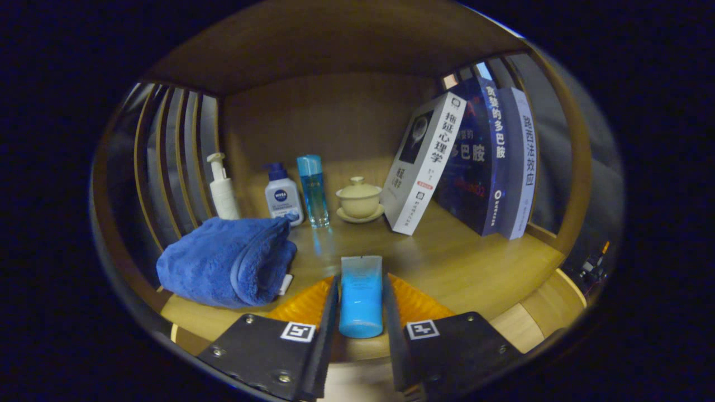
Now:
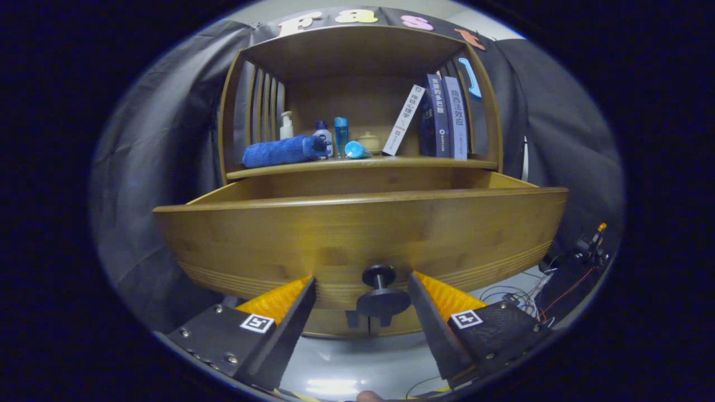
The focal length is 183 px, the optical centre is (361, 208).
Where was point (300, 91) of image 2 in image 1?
[243, 104]
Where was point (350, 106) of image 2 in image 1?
[324, 126]
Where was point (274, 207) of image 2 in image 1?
out of view
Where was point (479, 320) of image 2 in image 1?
on the gripper
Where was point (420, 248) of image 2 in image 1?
out of view
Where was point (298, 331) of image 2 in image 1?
on the gripper
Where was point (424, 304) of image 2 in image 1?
on the gripper
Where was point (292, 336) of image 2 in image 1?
on the gripper
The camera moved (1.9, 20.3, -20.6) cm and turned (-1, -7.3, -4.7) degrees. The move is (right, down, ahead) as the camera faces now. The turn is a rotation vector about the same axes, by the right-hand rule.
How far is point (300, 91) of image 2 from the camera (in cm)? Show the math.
In image 1: (243, 104)
Lens distortion: too large to triangulate
Depth by eye ≈ 51.5 cm
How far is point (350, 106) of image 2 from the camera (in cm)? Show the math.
In image 1: (324, 126)
Lens distortion: too large to triangulate
Depth by eye ≈ 54.5 cm
